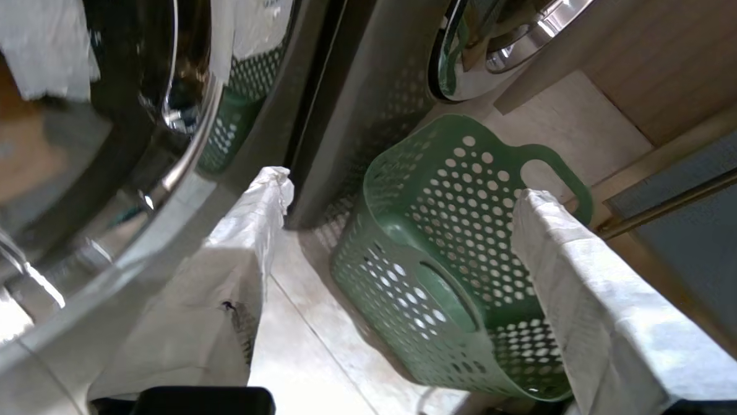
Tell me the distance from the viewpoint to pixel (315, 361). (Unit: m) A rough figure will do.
about 0.70 metres
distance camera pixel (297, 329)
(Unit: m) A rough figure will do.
about 0.72 metres
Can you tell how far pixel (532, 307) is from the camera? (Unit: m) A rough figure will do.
about 0.67 metres
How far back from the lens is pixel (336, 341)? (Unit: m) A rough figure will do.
about 0.73 metres
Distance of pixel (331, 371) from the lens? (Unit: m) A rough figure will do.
about 0.70 metres
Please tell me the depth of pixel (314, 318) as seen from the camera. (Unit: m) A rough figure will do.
about 0.74 metres
